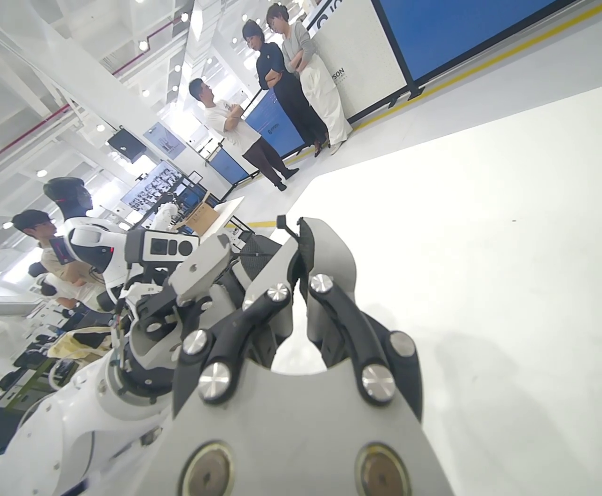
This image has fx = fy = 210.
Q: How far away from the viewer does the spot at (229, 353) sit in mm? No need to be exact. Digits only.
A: 63
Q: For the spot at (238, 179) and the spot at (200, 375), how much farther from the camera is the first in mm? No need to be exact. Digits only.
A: 4620
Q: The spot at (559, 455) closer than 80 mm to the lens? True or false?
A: false
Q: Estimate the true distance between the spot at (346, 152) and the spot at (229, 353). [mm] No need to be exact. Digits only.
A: 2530
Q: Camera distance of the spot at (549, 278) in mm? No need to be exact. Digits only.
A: 193
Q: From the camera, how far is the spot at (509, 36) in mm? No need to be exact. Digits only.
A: 1653
